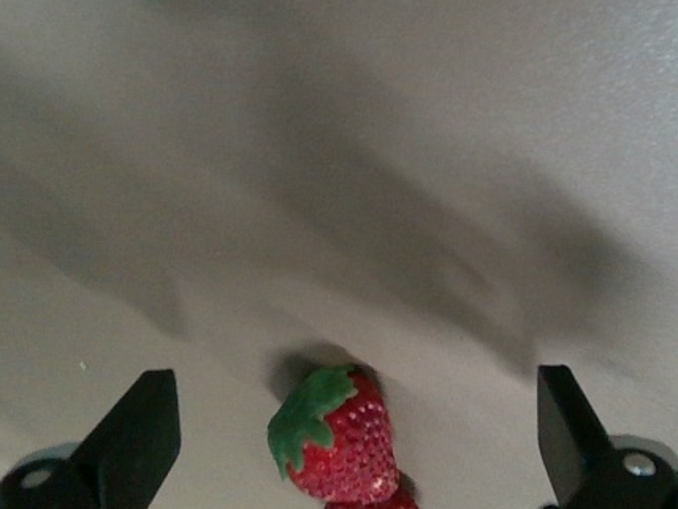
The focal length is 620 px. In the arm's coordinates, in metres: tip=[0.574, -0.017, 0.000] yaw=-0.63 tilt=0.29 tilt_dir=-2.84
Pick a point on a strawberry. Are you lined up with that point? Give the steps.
Strawberry: pixel (330, 432)
Spot straight below the gripper: (359, 387)
Error right in the image ≈ -0.006 m
Error up in the image ≈ -0.008 m
Image right, in the arm's axes = (cos(yaw), sin(yaw)) = (cos(-0.63), sin(-0.63)) = (0.808, -0.589)
Image up, in the arm's axes = (-sin(yaw), cos(yaw)) = (0.589, 0.808)
Move = error right · image right + error up · image up = -0.006 · (0.808, -0.589) + (-0.008) · (0.589, 0.808) = (-0.010, -0.003) m
New position = tip + move = (0.574, -0.017) + (-0.010, -0.003) = (0.564, -0.020) m
Length of the move = √((-0.010)² + (-0.003)²) = 0.010 m
Lined up (within 0.02 m)? 0.010 < 0.02, so yes
